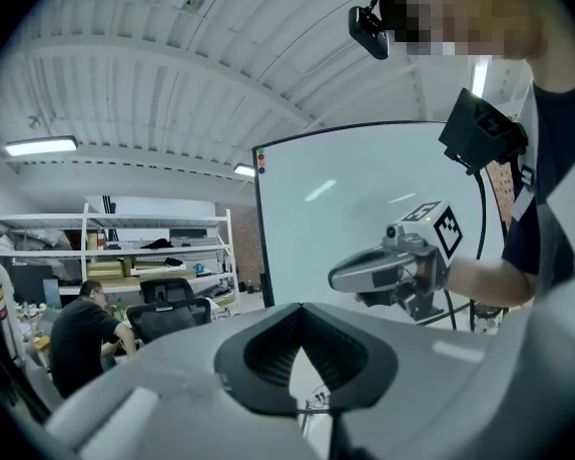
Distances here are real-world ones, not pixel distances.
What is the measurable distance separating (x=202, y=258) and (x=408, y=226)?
250.5cm

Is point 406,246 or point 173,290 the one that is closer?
point 406,246

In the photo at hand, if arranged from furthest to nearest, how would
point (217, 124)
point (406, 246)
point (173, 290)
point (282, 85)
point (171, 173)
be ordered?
point (171, 173), point (217, 124), point (282, 85), point (173, 290), point (406, 246)

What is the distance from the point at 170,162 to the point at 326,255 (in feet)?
8.414

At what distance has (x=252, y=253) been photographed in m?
4.293

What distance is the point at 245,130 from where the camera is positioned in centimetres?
178.8

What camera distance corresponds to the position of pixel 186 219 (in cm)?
188.0

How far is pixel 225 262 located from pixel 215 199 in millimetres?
1298

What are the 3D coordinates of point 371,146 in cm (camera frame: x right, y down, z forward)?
(35.0, -35.3, 53.8)

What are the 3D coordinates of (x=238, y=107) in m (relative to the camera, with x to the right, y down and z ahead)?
(-0.570, -1.384, 1.409)

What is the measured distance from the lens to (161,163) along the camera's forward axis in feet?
5.862

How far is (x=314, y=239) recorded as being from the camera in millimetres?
562

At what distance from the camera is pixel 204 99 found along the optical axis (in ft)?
3.947

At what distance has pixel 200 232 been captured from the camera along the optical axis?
101.29 inches

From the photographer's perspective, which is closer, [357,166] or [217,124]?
[357,166]

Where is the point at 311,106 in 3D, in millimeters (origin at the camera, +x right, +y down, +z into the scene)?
(270, -1511, 1529)

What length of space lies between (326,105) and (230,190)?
2.322 m

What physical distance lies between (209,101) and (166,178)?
1.613m

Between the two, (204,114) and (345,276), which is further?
(204,114)

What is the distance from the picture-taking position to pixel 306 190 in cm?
58.5

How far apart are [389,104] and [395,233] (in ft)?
7.862

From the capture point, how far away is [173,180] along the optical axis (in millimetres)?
2250

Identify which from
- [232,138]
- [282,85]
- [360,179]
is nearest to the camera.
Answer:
[360,179]
